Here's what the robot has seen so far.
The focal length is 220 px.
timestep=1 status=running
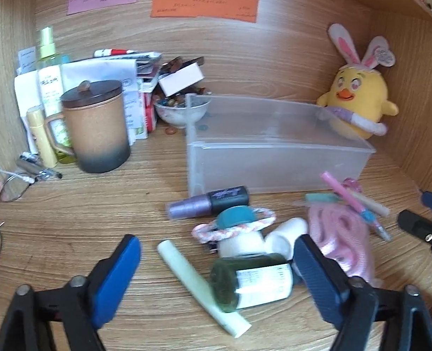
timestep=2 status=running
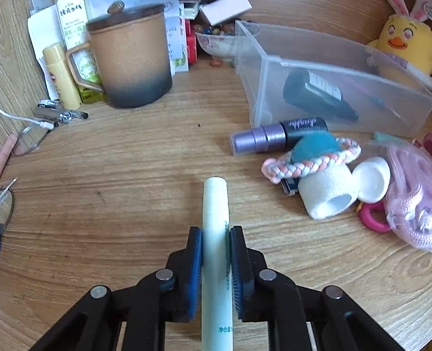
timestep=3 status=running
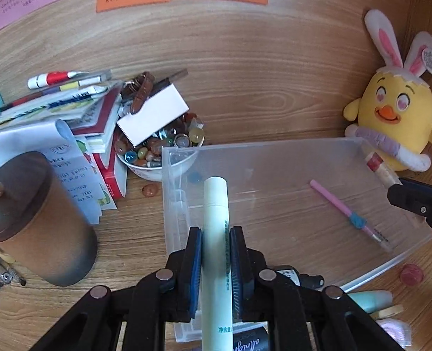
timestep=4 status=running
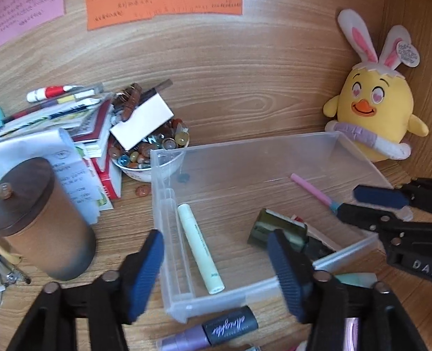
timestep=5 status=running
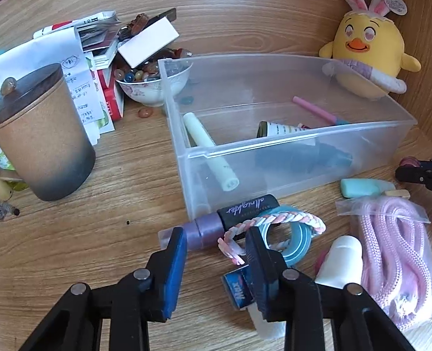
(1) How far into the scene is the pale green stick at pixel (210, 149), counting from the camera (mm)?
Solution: 112 millimetres
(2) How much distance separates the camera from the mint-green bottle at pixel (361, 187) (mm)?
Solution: 174 millimetres
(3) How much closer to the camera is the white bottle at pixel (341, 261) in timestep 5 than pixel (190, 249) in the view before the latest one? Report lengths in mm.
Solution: 113 millimetres
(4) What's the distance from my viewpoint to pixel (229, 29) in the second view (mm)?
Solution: 272 millimetres
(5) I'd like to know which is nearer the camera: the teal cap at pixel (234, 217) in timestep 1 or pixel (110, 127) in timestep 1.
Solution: the teal cap at pixel (234, 217) in timestep 1
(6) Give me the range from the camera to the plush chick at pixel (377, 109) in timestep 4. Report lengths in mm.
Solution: 259 millimetres
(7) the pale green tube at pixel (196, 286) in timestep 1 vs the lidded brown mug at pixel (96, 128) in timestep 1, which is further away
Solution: the lidded brown mug
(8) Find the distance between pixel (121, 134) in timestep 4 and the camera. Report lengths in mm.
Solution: 233 millimetres
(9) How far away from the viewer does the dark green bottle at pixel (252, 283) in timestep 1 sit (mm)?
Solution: 127 millimetres
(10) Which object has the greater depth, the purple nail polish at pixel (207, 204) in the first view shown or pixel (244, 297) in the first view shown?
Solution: the purple nail polish at pixel (207, 204) in the first view shown
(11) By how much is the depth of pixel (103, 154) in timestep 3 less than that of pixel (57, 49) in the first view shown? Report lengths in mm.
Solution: 98 millimetres
